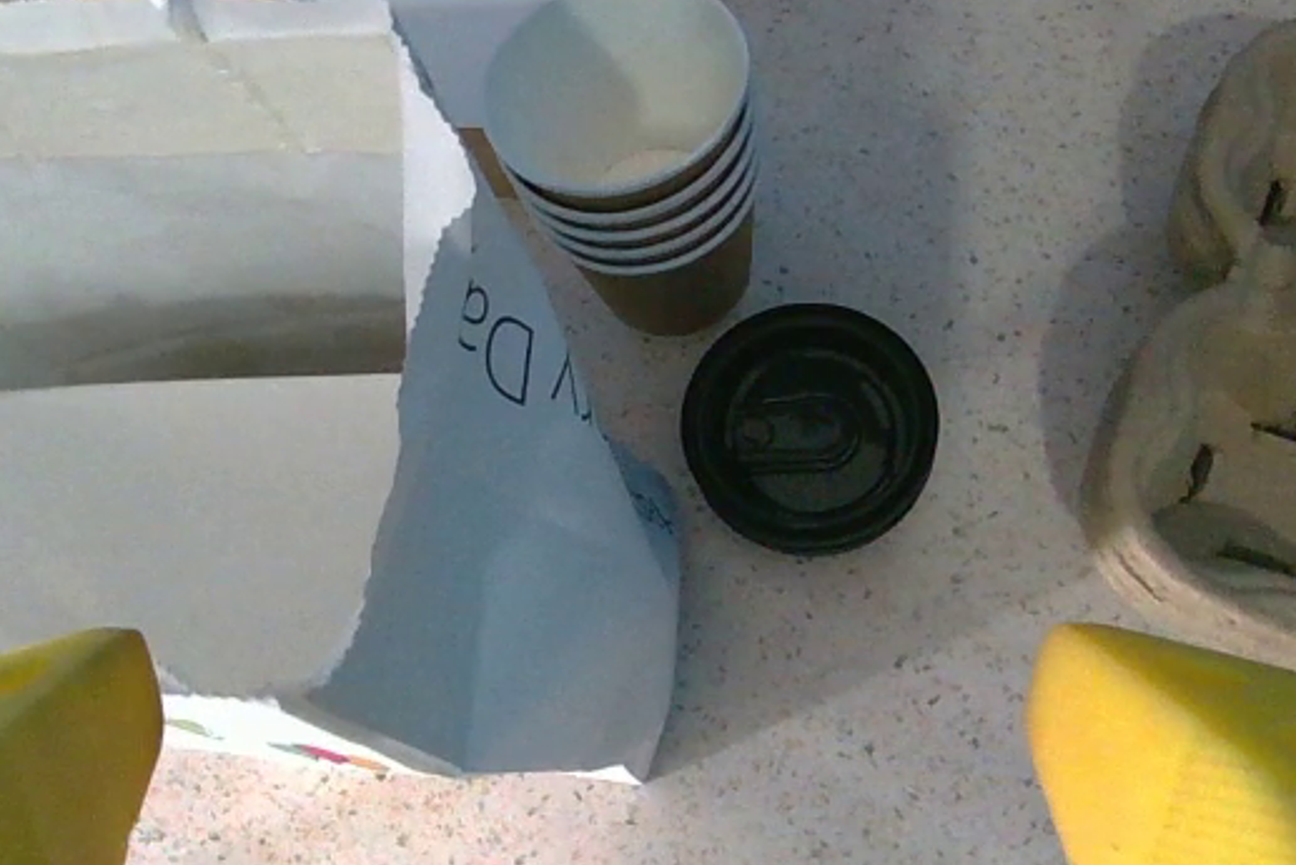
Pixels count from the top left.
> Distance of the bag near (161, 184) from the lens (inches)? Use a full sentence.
The distance from the camera to the bag near (161, 184) is 10.3 in.
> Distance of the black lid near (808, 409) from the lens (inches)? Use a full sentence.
The distance from the camera to the black lid near (808, 409) is 14.4 in.
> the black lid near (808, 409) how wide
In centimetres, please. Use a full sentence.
A grasp on the black lid near (808, 409) requires a jaw opening of about 8.8 cm.
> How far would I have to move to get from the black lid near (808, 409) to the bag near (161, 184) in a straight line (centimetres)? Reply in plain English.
Straight-line distance, the black lid near (808, 409) to the bag near (161, 184): 23.5 cm.
